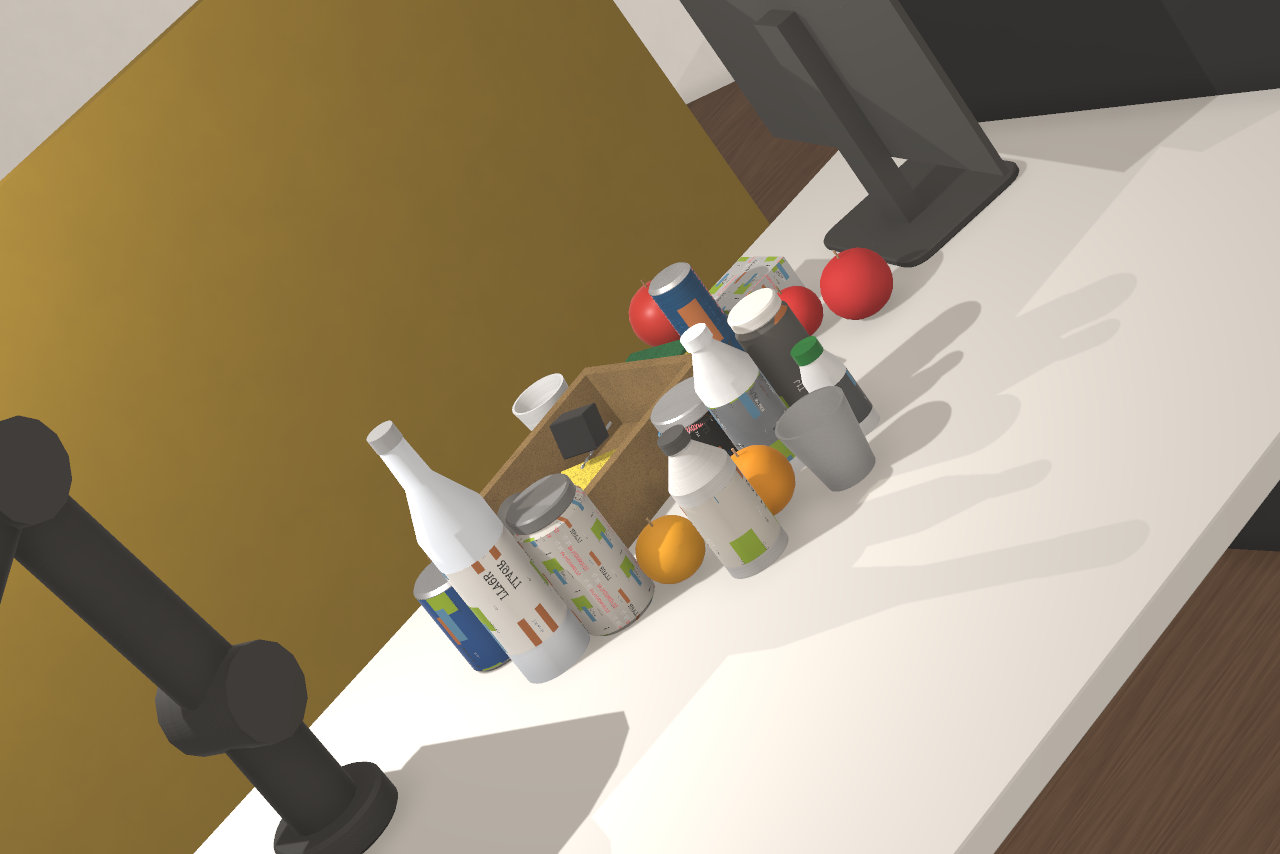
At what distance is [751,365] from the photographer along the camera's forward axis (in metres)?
2.906

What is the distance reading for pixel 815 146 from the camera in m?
5.490

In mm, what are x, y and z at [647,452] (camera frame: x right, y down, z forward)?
(8, 26, 3050)

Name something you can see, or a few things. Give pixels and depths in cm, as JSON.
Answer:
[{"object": "jar", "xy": [580, 555], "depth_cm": 284.9}]

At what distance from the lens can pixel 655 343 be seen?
3335mm

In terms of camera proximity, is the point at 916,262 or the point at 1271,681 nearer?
the point at 916,262

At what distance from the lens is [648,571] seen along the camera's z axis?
2877 millimetres

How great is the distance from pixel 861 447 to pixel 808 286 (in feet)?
1.544

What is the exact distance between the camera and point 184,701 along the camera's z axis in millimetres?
2783

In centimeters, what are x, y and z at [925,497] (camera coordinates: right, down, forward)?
(26.4, 6.5, 274.6)

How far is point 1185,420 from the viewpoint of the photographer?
258.2cm

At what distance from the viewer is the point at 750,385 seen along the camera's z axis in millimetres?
2900

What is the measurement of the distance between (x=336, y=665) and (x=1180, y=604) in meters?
1.350

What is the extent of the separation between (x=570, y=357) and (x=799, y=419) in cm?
84.2

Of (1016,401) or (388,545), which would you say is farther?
(388,545)

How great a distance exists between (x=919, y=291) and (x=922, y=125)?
173 millimetres

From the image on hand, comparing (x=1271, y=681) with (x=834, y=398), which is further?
(x=1271, y=681)

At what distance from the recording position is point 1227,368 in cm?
260.9
